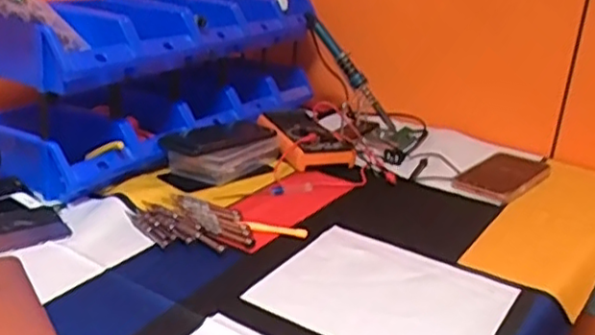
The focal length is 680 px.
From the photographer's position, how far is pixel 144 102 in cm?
91.5

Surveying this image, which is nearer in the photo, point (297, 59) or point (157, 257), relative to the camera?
point (157, 257)

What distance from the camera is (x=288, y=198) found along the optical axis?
81.9 cm

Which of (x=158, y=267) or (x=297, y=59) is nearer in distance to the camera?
(x=158, y=267)

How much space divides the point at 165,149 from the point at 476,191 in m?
0.396

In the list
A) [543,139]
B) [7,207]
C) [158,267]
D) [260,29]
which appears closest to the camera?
[158,267]

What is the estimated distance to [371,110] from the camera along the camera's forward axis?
1063mm

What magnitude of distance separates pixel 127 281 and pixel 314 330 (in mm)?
175

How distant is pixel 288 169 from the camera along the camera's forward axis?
90.0 cm

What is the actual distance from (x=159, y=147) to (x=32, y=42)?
0.686 ft

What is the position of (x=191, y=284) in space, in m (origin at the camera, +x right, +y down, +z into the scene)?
(-0.094, 0.104, 0.596)

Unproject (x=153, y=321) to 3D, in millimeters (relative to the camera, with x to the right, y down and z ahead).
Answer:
(-117, 125, 542)

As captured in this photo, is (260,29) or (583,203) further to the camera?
(260,29)

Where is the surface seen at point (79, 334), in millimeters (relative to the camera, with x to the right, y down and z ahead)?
(-169, 130, 516)

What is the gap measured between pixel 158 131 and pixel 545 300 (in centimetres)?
53.7

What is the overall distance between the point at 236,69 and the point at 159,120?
0.170m

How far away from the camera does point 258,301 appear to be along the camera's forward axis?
58.8cm

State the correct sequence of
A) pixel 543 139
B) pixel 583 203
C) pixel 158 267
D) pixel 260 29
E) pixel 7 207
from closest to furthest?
1. pixel 158 267
2. pixel 7 207
3. pixel 583 203
4. pixel 260 29
5. pixel 543 139

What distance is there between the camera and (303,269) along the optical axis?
0.658 m

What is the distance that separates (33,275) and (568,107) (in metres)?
0.798

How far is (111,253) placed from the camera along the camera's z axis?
64.4 cm

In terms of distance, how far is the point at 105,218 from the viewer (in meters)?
0.716

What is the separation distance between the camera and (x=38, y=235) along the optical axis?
0.664 metres
